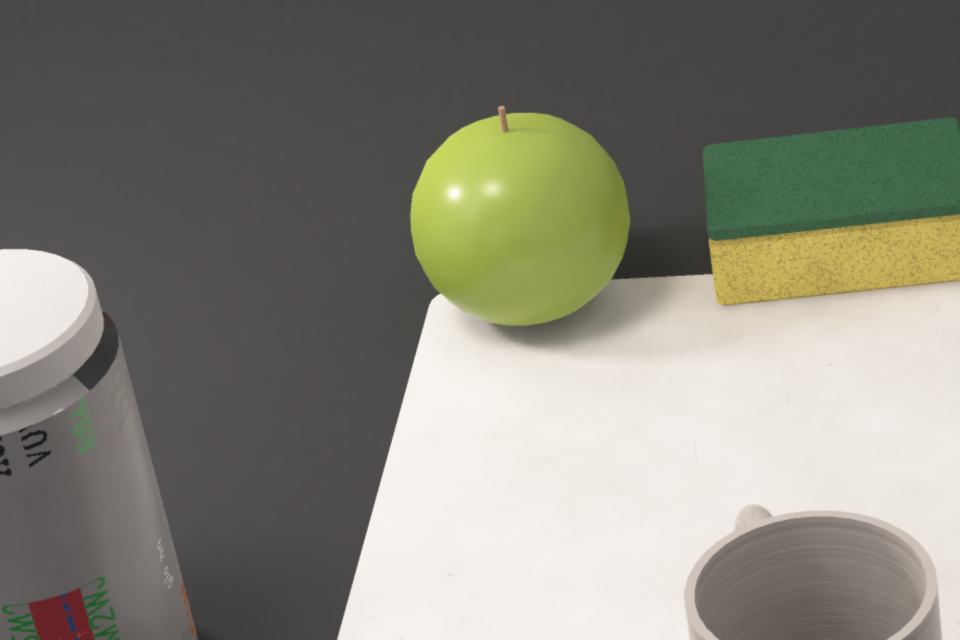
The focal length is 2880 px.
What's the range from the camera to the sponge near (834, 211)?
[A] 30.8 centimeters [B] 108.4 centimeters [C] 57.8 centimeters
[B] 108.4 centimeters

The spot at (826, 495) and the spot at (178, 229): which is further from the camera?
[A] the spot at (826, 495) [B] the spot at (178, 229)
[B] the spot at (178, 229)

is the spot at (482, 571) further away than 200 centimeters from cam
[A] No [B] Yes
[A] No

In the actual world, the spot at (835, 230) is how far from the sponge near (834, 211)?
0.7 centimeters

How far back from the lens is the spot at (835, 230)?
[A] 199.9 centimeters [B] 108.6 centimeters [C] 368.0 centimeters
[B] 108.6 centimeters

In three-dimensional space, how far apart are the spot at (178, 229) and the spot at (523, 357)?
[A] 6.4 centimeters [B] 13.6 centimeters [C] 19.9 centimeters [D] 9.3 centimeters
[C] 19.9 centimeters

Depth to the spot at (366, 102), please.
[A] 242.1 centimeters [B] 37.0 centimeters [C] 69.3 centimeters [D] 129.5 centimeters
[D] 129.5 centimeters

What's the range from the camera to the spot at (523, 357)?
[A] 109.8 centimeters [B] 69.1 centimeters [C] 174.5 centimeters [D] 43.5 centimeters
[A] 109.8 centimeters

